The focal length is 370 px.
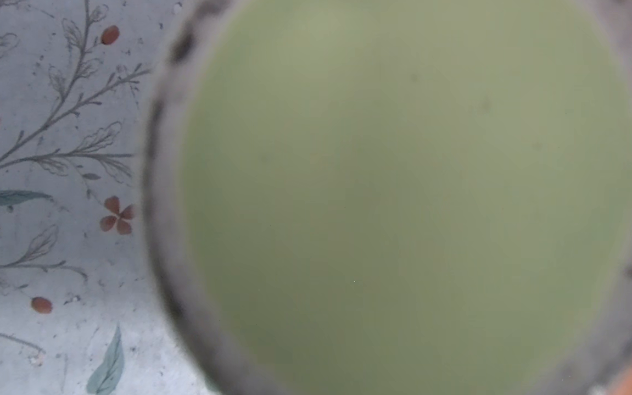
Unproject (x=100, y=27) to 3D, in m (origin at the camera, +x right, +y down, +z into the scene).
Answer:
(-0.081, -0.062, 0.153)

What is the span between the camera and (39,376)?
16.9 centimetres

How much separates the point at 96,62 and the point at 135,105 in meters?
0.022

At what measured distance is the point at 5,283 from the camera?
16.7cm

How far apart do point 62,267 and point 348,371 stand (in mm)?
153

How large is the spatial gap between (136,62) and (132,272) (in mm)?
75

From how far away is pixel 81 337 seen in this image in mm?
165

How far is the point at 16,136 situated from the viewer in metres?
0.162

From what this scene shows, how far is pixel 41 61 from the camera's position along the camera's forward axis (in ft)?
0.517

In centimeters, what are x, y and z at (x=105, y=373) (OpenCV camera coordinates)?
(-7.7, 6.0, 16.5)

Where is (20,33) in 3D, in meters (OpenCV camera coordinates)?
(-0.111, -0.060, 0.158)

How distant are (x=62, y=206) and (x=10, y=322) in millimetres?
44

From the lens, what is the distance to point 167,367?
161 millimetres

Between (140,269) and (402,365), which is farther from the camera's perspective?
(140,269)

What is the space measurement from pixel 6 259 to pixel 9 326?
0.024m

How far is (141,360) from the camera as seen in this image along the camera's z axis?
163 mm

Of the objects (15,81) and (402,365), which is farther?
(15,81)

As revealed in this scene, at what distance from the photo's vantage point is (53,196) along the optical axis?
0.530ft

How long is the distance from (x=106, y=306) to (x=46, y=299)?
0.074 ft

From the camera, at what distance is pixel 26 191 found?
163mm
